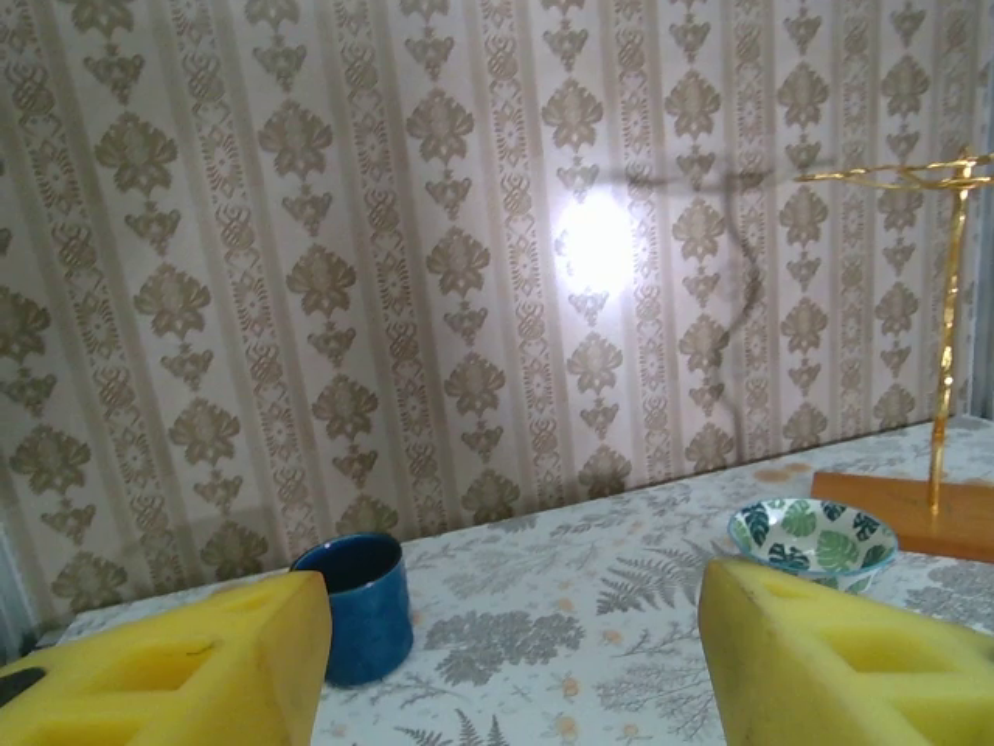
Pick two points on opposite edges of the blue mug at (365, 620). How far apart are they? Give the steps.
Actual size ~ 11.4 cm
Opposite edges: (341, 538), (382, 677)
Size in pixels = sqrt((382 - 341)**2 + (677 - 538)**2) = 145 px
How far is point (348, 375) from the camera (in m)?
0.636
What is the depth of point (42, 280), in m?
0.552
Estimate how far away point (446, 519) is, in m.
0.694
